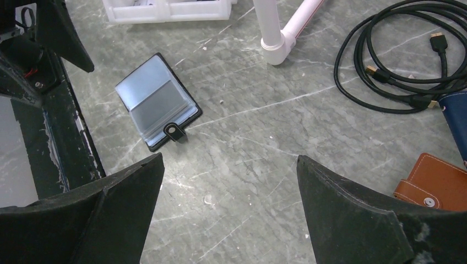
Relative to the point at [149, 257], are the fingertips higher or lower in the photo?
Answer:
Higher
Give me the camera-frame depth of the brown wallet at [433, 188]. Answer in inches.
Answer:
Approximately 10 in
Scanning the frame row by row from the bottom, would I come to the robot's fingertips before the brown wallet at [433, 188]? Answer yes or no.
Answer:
No
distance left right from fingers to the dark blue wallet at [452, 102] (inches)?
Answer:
10 in to the right
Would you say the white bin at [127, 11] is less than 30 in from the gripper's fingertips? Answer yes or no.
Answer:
Yes
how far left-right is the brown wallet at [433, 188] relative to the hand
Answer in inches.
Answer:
9 in to the right
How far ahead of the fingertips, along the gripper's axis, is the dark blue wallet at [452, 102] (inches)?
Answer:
Approximately 5 in
